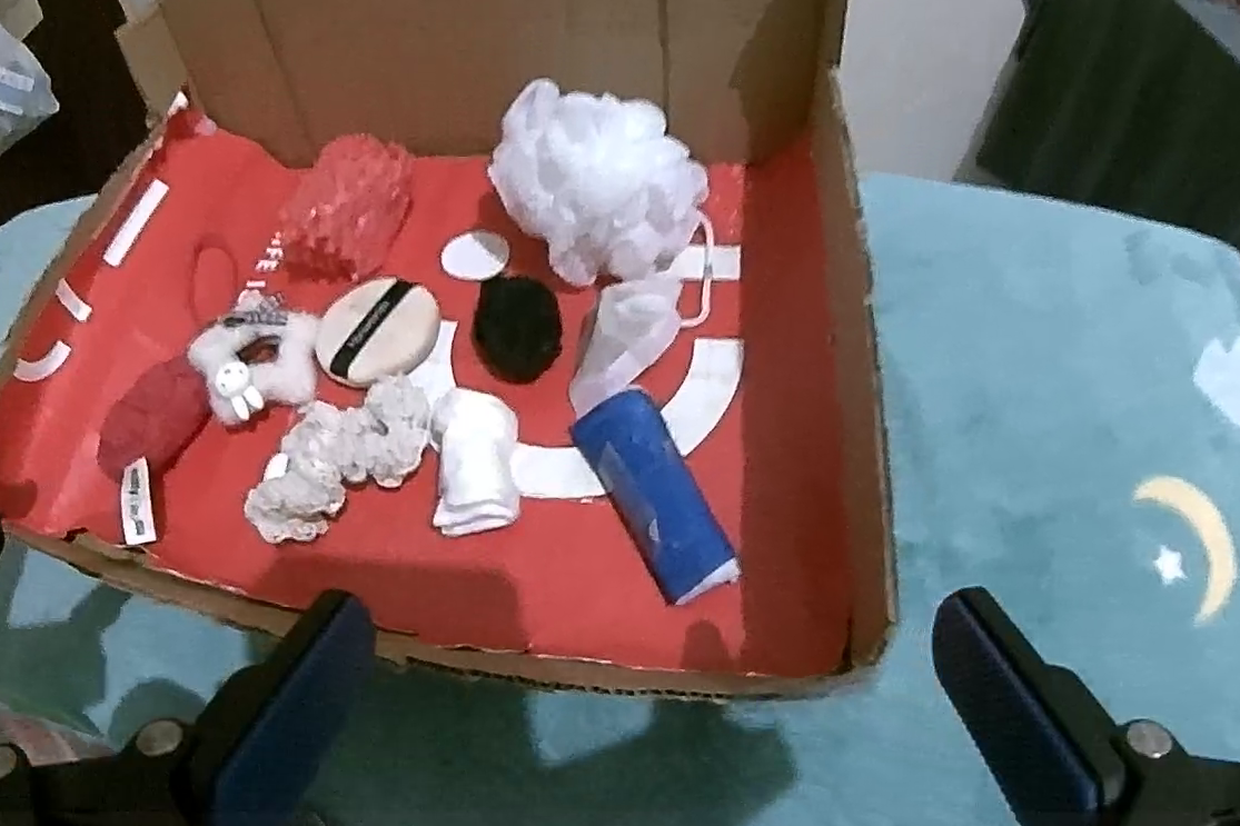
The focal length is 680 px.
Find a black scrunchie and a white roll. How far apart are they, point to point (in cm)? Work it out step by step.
Black scrunchie: pixel (516, 328), depth ≈ 24.4 cm
White roll: pixel (477, 479), depth ≈ 21.6 cm
Gap in the image plane ≈ 5.2 cm
Depth gap = 24.4 - 21.6 = 2.8 cm
Straight-line distance = √(gap in the image plane² + depth gap²) = √(5.2² + 2.8²) = 5.9 cm
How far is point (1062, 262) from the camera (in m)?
0.30
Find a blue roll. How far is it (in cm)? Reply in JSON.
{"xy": [650, 490], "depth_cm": 21.8}
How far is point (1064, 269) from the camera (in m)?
0.30
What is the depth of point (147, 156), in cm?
27.8
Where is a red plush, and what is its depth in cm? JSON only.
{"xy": [149, 418], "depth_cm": 22.1}
